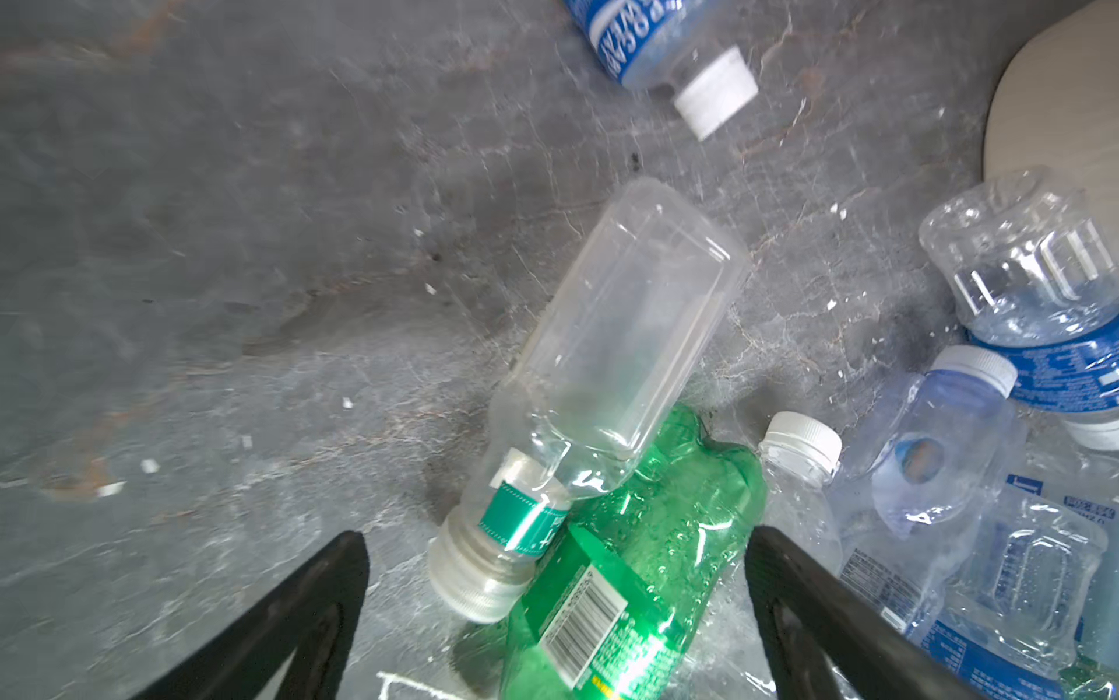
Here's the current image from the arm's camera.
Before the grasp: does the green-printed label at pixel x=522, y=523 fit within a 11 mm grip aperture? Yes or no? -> No.
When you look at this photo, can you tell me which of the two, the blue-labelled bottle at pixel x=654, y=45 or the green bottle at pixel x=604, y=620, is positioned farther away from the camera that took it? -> The blue-labelled bottle.
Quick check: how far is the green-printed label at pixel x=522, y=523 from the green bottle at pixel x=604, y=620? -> Around 40 mm.
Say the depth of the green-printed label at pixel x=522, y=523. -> Around 143 mm.
